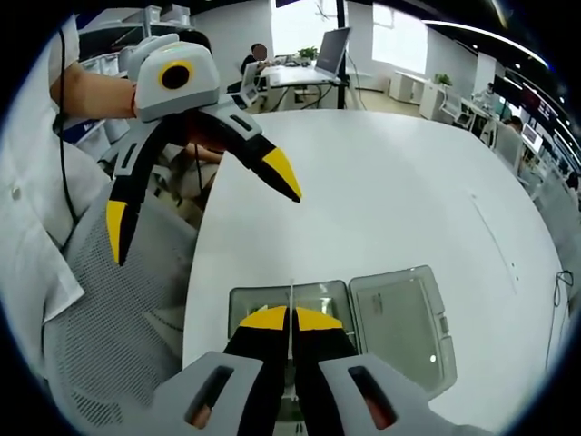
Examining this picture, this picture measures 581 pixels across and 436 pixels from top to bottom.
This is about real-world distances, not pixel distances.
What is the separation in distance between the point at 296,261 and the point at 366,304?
0.11 metres

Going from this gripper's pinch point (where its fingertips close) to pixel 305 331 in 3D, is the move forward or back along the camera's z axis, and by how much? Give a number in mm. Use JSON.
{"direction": "back", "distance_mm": 48}

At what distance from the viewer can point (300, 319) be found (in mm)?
91

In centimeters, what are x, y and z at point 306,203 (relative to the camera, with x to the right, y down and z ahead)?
(2.4, -3.1, 31.1)

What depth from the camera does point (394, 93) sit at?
128.52 inches

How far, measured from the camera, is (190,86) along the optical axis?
0.361 feet

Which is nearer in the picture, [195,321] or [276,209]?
[195,321]

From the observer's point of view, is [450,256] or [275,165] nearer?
[275,165]

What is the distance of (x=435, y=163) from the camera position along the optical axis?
38.5 cm

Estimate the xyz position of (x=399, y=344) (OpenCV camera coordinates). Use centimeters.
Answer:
(11.2, 12.7, 14.5)

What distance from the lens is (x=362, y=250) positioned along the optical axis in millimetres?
249

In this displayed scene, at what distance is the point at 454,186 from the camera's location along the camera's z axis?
32.7 cm

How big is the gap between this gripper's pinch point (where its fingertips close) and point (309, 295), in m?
0.06

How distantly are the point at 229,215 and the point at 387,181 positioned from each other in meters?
0.30

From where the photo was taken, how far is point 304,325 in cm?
8.4

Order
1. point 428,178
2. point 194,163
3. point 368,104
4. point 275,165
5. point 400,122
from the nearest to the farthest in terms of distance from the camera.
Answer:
point 275,165 < point 428,178 < point 400,122 < point 194,163 < point 368,104

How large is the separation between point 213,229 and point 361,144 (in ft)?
1.28

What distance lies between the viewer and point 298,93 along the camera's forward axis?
2994mm

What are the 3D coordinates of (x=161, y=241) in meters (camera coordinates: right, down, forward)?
(-0.181, 0.027, 0.222)

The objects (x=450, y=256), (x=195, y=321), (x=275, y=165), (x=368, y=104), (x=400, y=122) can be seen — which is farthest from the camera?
(x=368, y=104)

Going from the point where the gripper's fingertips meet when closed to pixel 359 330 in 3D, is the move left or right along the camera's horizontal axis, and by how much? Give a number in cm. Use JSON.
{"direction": "right", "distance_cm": 6.0}

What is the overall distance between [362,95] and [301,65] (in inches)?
82.86

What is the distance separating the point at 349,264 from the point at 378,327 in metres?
0.09

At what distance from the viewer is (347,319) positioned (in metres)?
0.17

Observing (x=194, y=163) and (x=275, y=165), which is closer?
(x=275, y=165)

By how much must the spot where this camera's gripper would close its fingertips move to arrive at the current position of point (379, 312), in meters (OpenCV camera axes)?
(0.087, 0.032, 0.044)

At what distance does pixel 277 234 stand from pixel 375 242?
0.14 metres
